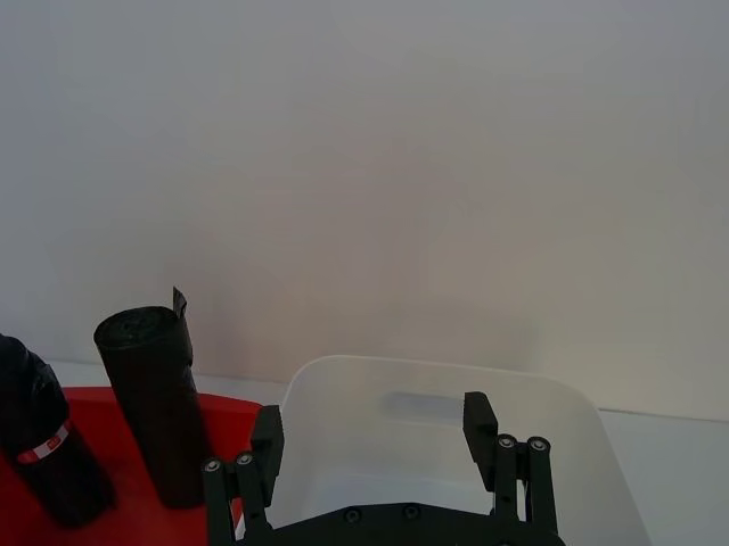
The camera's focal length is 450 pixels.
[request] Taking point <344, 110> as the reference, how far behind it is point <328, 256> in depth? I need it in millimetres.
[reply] 67 mm
